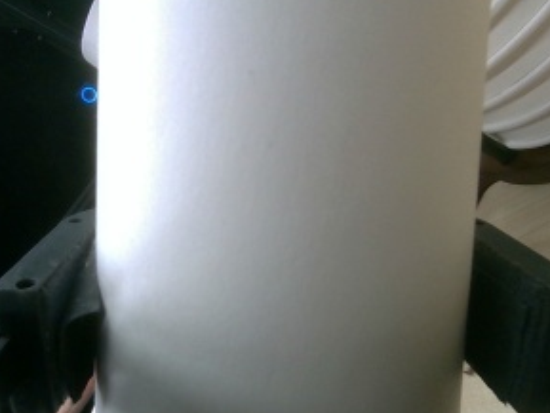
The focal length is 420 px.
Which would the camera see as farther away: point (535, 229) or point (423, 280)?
Point (535, 229).
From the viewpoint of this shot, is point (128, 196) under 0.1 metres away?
Yes.
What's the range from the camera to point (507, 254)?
0.078 metres.
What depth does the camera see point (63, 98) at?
1.400 metres.
